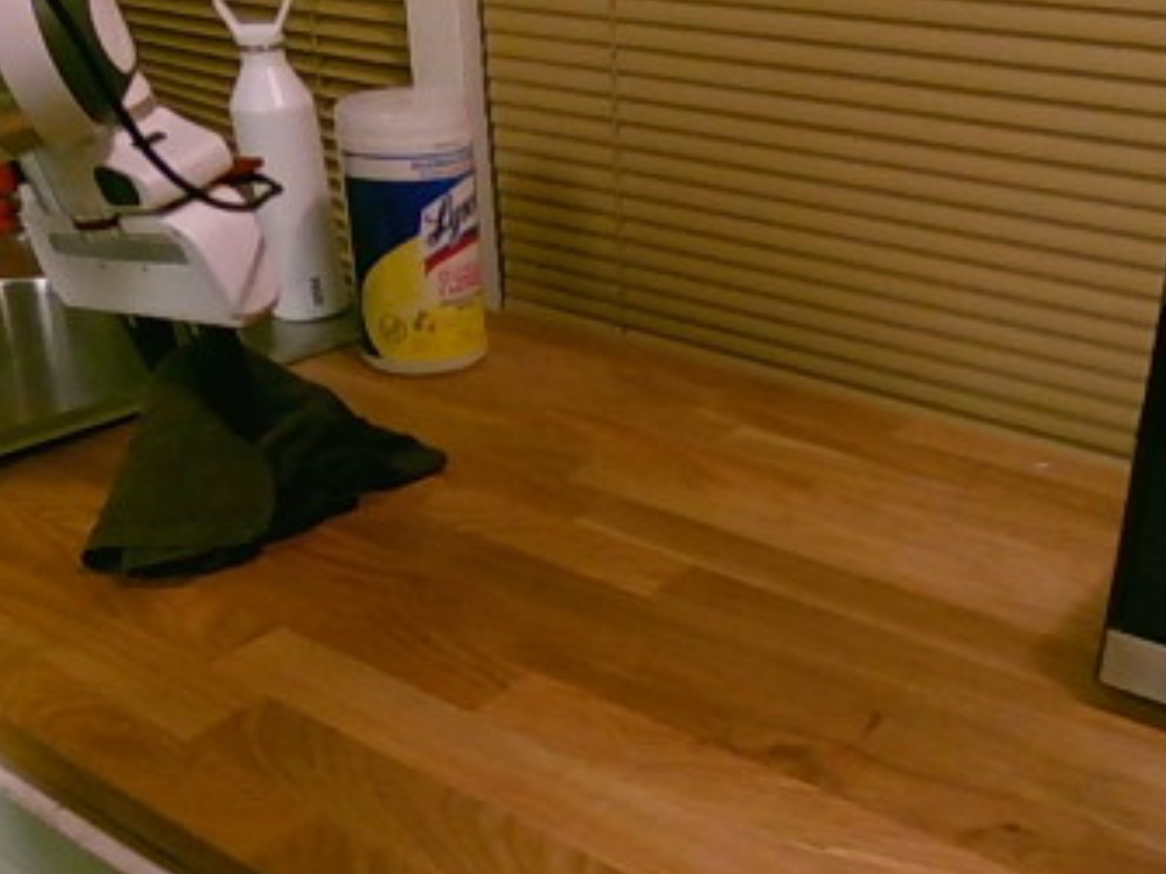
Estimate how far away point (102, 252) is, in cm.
85.9
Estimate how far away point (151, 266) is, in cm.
83.2
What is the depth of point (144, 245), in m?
0.828
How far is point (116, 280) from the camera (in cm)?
86.5
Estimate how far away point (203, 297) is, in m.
0.820
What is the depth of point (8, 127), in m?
0.693
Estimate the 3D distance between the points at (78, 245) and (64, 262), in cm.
2.5
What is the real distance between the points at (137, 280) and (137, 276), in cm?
0.3
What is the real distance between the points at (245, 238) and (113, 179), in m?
0.076
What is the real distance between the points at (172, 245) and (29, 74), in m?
0.144
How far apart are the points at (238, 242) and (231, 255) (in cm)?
1.0
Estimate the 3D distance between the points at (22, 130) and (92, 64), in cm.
4.9
